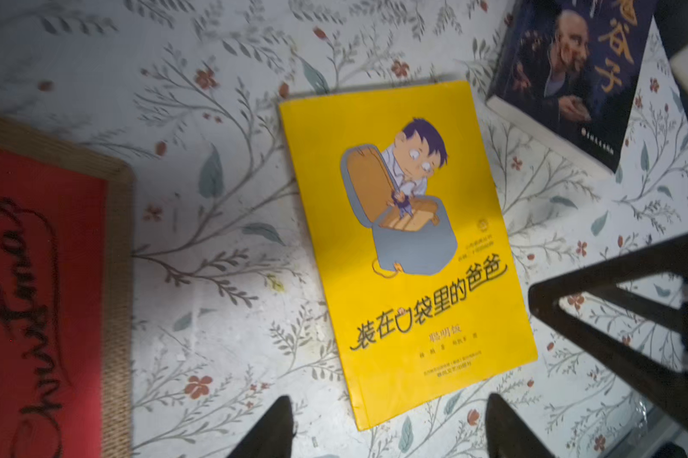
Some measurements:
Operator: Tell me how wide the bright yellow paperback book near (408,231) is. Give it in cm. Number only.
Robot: 14.6
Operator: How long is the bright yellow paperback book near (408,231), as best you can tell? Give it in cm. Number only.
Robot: 21.2
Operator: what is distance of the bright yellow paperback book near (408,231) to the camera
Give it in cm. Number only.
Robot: 21.0
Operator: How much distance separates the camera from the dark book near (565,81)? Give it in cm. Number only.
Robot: 26.2
